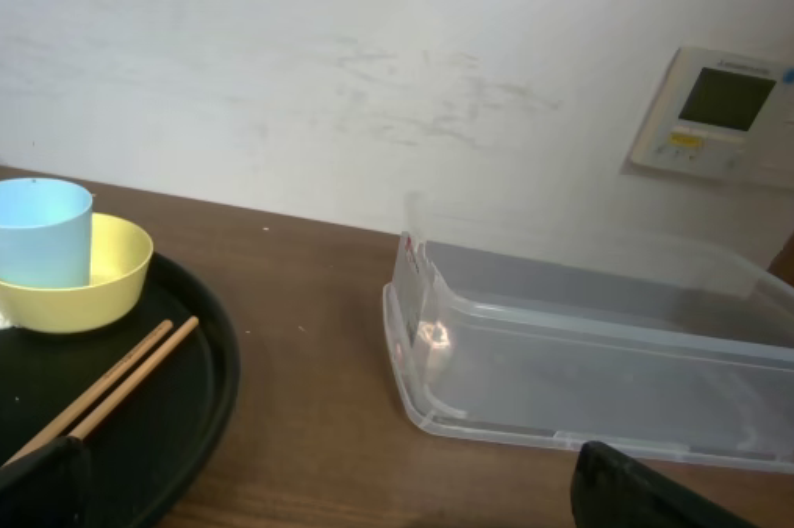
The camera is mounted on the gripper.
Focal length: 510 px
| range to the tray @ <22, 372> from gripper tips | 30.1 centimetres |
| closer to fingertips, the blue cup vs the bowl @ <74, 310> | the bowl |
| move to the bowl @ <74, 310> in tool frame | left: 17.3 centimetres / down: 9.0 centimetres / forward: 22.9 centimetres |
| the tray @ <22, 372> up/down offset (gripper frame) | down: 11.7 centimetres |
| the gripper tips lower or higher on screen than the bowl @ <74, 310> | lower |
